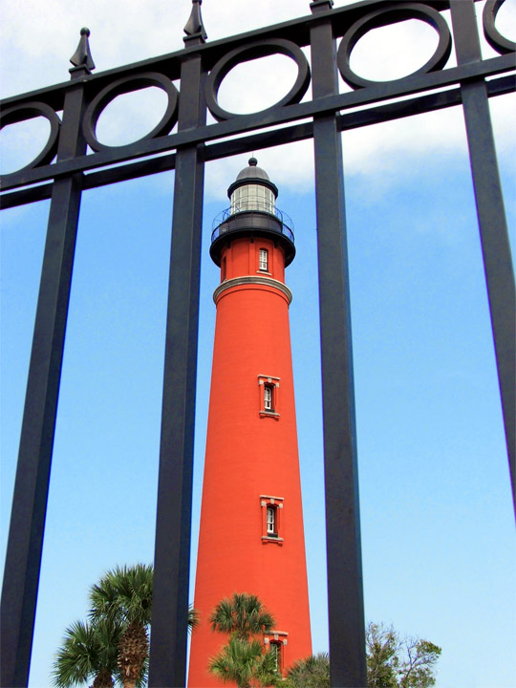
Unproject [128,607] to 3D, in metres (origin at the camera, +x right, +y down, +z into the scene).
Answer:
(-2.22, 4.52, 13.88)

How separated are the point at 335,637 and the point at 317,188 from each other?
1939mm

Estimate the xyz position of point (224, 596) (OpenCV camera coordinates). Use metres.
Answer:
(-0.97, 7.20, 23.05)

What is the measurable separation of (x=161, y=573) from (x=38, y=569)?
0.58 meters

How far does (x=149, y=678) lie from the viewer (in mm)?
3057

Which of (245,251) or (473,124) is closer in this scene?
(473,124)

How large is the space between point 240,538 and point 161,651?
21399 millimetres

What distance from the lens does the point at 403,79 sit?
371 centimetres

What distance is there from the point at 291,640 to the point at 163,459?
70.0ft

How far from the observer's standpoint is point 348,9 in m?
3.94

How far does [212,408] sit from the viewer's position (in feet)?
87.5

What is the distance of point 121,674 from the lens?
44.4 ft

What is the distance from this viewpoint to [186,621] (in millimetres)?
3250

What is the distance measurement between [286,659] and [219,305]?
1208cm

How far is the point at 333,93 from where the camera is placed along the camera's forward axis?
384cm

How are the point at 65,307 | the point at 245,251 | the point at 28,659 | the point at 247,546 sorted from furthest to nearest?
the point at 245,251 > the point at 247,546 > the point at 65,307 > the point at 28,659

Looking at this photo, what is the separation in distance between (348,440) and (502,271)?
927 mm

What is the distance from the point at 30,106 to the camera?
174 inches

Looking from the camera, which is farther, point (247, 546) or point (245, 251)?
point (245, 251)

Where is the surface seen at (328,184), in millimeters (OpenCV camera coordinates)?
(322, -729, 3707)

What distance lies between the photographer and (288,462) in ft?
83.9

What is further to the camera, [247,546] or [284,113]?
[247,546]

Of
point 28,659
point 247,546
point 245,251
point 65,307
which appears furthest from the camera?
point 245,251
